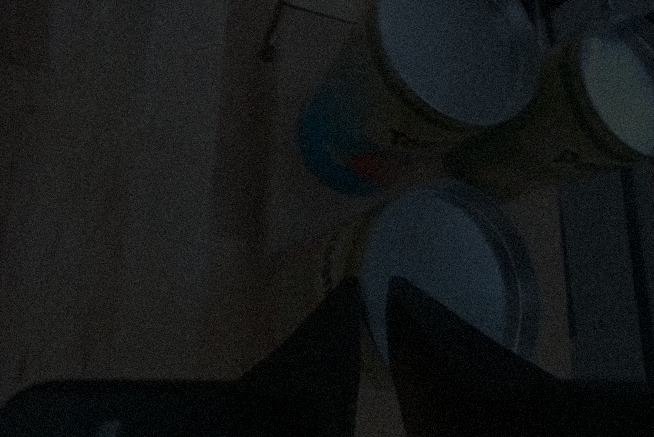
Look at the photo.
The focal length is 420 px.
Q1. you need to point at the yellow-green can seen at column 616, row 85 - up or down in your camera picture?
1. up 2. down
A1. 1.

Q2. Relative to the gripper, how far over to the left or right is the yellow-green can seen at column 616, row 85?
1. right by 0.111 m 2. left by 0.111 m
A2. 1.

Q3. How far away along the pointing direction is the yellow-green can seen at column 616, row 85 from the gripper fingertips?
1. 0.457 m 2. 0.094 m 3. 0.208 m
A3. 2.

